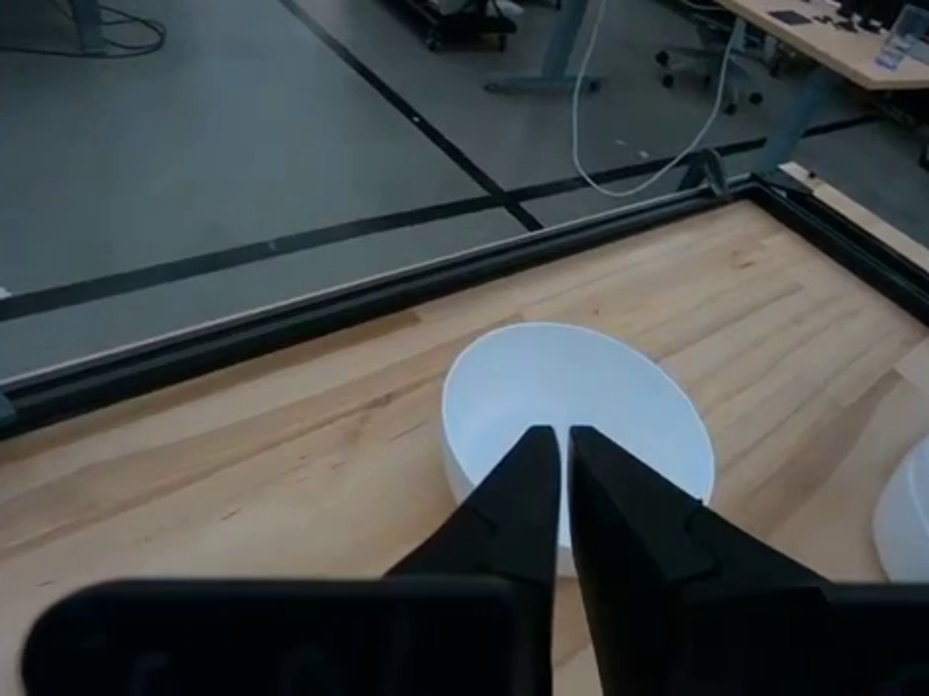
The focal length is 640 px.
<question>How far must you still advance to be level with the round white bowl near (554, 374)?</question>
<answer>282mm.</answer>
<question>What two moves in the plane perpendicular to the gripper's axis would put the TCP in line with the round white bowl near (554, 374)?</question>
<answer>Right 18mm; down 98mm.</answer>
